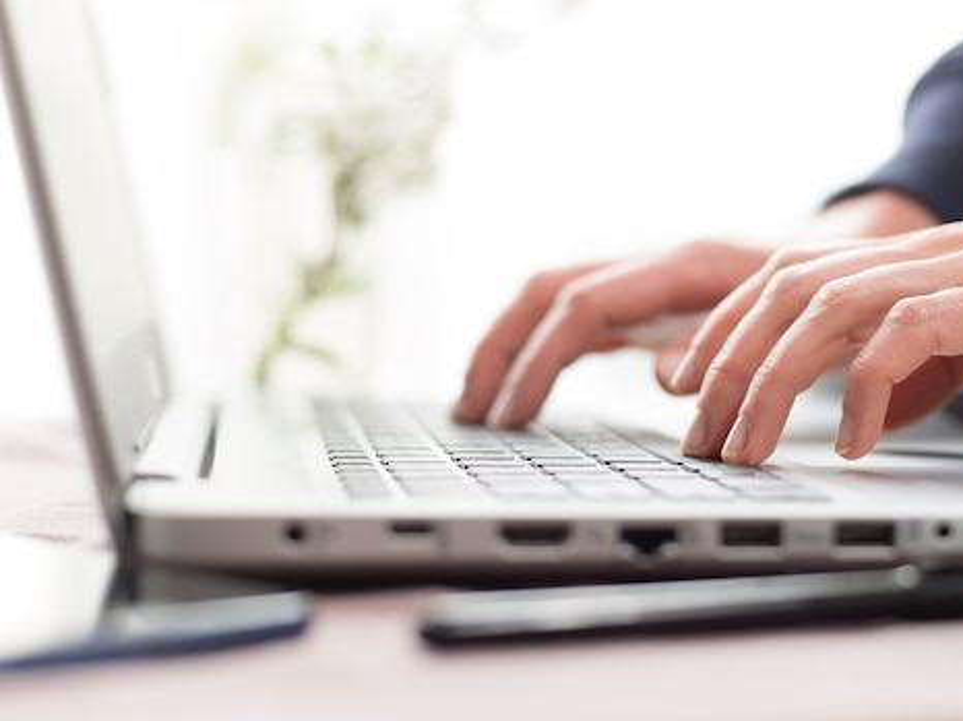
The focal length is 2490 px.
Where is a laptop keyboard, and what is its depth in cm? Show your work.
Pixel: (521, 463)
Edge pixels: (323, 439), (827, 496)
Size in pixels = sqrt((827 - 323)^2 + (496 - 439)^2) = 507 px
True size ≈ 12.3 cm
Depth = focal length * true size / size in pixels = 2490 * 12.3 / 507 = 60.4 cm
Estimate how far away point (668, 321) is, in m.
0.807
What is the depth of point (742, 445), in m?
0.600
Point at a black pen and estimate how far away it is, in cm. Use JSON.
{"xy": [751, 600], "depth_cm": 45.7}
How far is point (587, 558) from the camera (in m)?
0.491
